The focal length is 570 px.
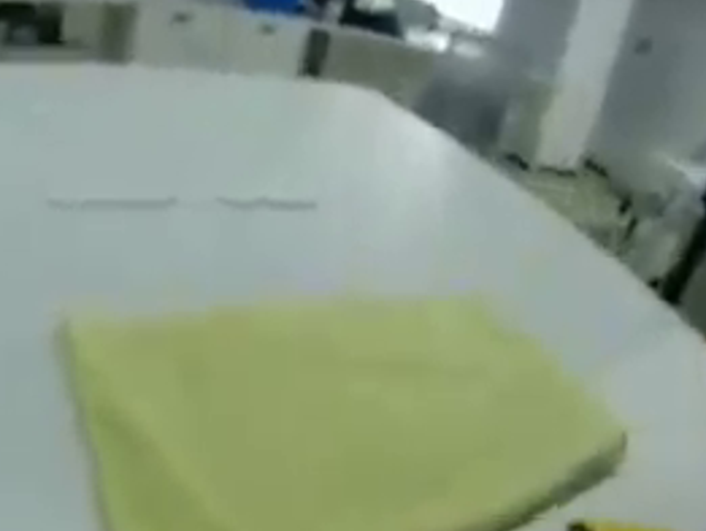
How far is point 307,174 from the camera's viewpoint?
70.9 cm

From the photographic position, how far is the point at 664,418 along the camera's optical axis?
18.66 inches

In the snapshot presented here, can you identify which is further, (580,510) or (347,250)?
(347,250)

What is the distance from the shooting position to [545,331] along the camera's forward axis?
21.29 inches

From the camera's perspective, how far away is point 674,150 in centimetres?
440.2

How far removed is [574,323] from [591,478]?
230 millimetres

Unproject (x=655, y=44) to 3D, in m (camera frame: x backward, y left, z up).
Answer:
(-4.439, -2.839, 1.961)

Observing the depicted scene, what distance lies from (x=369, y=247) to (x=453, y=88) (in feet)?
8.423

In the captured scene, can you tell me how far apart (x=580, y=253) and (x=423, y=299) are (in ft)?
1.214

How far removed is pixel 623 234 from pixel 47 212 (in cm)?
346.5

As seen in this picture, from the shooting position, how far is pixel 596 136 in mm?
5072

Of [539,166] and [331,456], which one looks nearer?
[331,456]

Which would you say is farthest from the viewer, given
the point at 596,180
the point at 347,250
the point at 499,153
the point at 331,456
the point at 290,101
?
the point at 596,180

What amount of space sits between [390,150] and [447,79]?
2.231 m

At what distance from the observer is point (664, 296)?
3.466ft

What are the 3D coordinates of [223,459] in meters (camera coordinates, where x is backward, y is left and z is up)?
(-0.297, 0.069, -0.106)

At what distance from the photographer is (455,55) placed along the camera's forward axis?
9.583 feet

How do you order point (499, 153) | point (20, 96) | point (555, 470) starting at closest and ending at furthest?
1. point (555, 470)
2. point (20, 96)
3. point (499, 153)

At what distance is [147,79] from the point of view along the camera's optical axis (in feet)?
3.077

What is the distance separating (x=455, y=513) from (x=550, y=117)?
14.657 ft

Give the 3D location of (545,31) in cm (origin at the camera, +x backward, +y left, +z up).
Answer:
(-425.8, -163.7, 187.7)

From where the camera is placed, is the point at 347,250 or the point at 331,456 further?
the point at 347,250

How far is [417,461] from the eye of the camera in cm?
34.2
